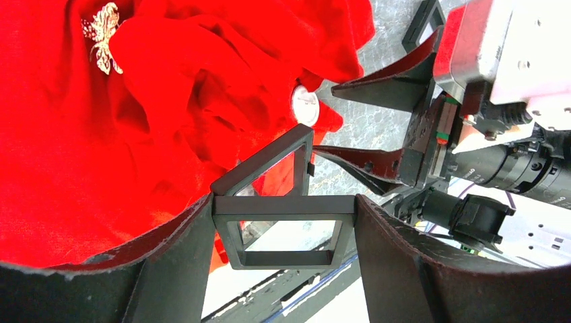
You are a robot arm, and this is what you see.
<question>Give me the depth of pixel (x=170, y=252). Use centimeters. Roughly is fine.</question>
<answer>It's 8 cm away.</answer>
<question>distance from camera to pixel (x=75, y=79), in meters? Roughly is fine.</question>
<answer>Its depth is about 0.17 m.</answer>
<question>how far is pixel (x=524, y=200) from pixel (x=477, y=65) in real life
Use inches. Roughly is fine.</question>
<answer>Just about 17 in.</answer>
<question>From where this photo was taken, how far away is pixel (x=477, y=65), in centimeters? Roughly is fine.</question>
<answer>That's 12 cm.</answer>
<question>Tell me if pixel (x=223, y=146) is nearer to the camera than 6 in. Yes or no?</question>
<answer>No</answer>
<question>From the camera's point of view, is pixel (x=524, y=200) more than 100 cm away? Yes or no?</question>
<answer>No</answer>
